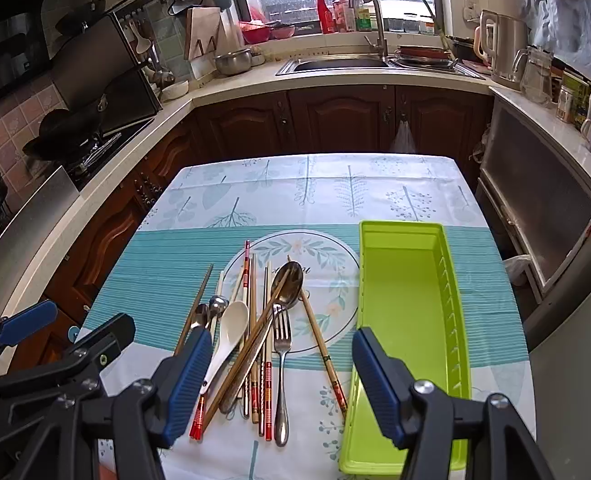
What's the straight distance from point x=440, y=332 over to point x=163, y=225?
a. 13.6 cm b. 51.4 cm c. 26.4 cm
b
Compute the depth of the dark wok near x=67, y=128 in camera coordinates.
a. 271.7 cm b. 124.6 cm c. 57.2 cm
c
If I'm looking through this camera, how far away is point x=156, y=320?
a. 35.5 cm b. 17.5 cm c. 71.9 cm d. 8.6 cm
a
What depth does the camera see point x=451, y=147 at?
a. 749.7 cm b. 368.9 cm c. 89.3 cm d. 181.5 cm
c
Which one is less deep in the scene, point x=207, y=170 or point x=338, y=368?
a. point x=338, y=368 b. point x=207, y=170
a
